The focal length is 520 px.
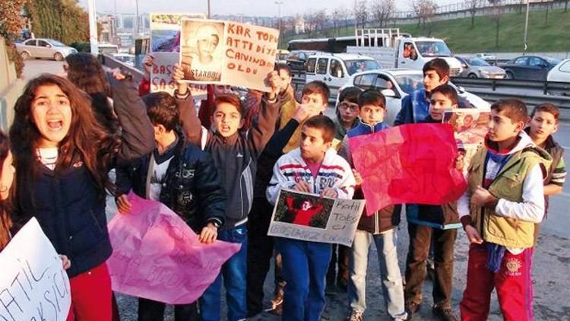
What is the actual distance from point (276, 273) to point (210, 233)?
117 cm

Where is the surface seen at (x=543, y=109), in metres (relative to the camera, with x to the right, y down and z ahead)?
(1.82, -0.36, 3.68)

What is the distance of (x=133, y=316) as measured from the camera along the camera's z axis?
3865mm

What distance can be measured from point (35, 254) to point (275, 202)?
63.2 inches

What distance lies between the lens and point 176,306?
3.28 metres

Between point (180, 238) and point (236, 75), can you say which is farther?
point (236, 75)

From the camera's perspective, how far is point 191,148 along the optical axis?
3.14 meters

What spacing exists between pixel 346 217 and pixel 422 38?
20.9 meters

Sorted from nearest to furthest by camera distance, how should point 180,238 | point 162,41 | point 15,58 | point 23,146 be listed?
point 23,146 < point 180,238 < point 162,41 < point 15,58

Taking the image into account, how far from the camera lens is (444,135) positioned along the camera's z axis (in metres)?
3.38

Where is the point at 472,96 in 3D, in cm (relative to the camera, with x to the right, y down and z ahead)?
(441, -151, 1227)

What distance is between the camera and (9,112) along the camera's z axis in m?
10.2

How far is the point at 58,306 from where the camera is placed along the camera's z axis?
2.12 metres

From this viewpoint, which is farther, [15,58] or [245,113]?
[15,58]

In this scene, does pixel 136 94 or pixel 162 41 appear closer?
pixel 136 94

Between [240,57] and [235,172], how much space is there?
0.92 metres

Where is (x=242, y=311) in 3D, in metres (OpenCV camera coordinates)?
(-0.29, 1.03, 3.56)

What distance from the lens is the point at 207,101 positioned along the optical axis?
14.6 ft

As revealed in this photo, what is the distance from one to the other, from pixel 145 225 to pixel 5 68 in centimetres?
1113

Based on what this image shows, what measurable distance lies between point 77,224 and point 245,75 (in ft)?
5.97

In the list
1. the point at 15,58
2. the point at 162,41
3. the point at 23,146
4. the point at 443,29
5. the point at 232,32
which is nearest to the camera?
the point at 23,146

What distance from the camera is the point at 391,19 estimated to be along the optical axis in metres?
79.7

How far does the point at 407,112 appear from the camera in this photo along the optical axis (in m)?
4.21
